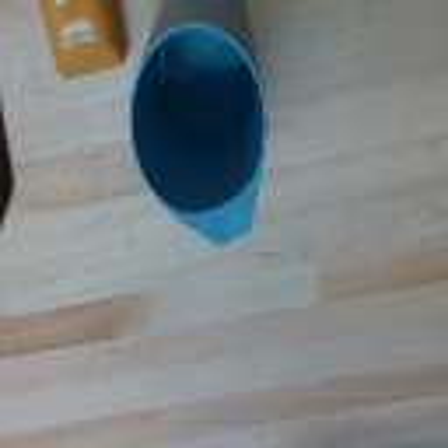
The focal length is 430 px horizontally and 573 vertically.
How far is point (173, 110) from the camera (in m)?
0.34
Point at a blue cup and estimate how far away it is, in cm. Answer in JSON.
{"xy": [197, 113], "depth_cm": 34.3}
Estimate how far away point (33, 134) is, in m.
0.34
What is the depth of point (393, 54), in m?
0.32
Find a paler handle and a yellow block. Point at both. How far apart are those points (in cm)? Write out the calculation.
Paler handle: pixel (232, 215), depth ≈ 26.6 cm
Yellow block: pixel (82, 36), depth ≈ 28.8 cm
Offset in the image plane ≈ 13.3 cm
Depth offset = 28.8 - 26.6 = 2.2 cm
Total distance = √(offset in the image plane² + depth offset²) = √(13.3² + 2.2²) = 13.5 cm
